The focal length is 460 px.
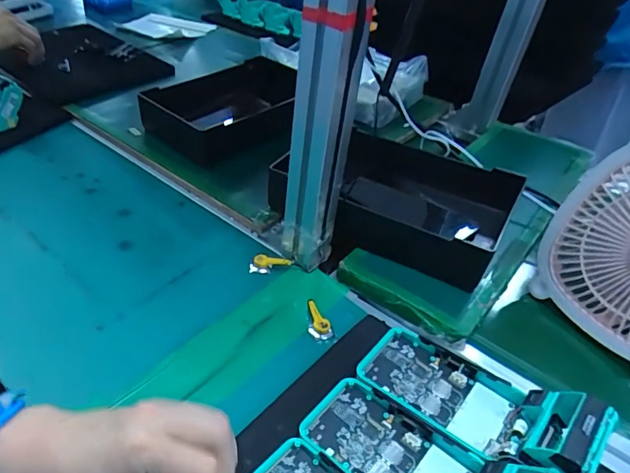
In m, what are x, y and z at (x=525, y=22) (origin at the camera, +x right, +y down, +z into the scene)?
(0.291, -0.298, 0.728)

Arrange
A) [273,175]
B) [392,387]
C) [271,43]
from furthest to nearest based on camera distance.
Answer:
[271,43] > [273,175] > [392,387]

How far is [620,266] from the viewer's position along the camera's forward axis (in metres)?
0.485

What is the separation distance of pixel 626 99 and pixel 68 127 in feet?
4.006

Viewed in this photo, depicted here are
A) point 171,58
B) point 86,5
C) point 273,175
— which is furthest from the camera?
point 86,5

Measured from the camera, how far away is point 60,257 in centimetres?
48.9

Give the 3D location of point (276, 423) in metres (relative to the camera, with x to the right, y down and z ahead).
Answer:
(-0.033, 0.157, 0.371)

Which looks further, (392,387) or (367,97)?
(367,97)

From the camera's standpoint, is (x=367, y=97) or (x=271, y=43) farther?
(x=271, y=43)

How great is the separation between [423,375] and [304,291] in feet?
0.477

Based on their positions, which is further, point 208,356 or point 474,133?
point 474,133

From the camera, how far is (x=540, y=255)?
0.536 m

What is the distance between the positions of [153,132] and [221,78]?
5.95 inches

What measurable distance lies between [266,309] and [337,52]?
0.244m

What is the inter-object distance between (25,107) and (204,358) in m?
0.601

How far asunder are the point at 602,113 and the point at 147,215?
1.122 m

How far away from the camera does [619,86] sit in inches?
46.06

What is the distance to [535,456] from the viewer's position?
0.324m

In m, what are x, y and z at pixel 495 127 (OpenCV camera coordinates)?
(0.283, -0.171, 0.807)

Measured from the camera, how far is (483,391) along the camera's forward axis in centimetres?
40.6

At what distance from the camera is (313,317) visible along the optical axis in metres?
0.466

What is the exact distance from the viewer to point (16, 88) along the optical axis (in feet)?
2.132

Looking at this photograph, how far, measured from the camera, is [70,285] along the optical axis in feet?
1.526
